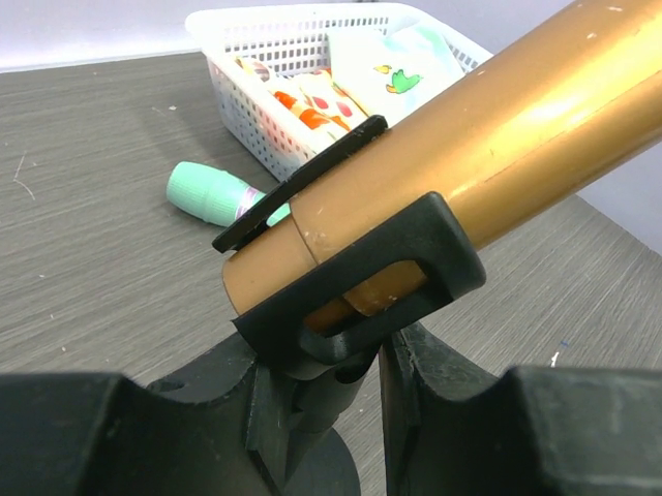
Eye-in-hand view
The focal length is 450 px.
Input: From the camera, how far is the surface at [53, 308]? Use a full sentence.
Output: In this image, the depth of the surface at [53, 308] is roughly 11.9 in.
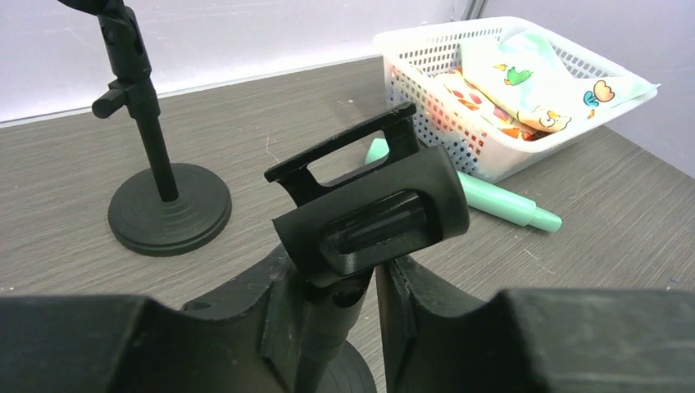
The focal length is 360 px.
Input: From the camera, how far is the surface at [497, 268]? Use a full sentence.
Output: In this image, the depth of the surface at [497, 268] is roughly 14.4 in.
